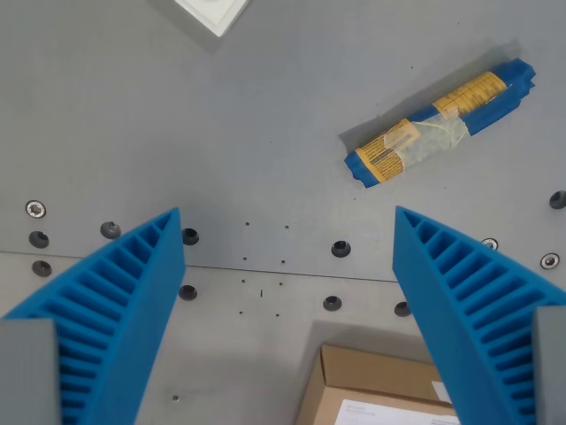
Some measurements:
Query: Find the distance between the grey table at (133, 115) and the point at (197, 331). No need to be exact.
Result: 0.22 m
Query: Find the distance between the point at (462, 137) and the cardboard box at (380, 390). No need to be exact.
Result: 0.24 m
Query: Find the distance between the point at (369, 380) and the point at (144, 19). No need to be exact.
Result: 0.36 m
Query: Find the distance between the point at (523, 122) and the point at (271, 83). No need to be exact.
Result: 0.21 m
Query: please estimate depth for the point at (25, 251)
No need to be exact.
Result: 0.49 m
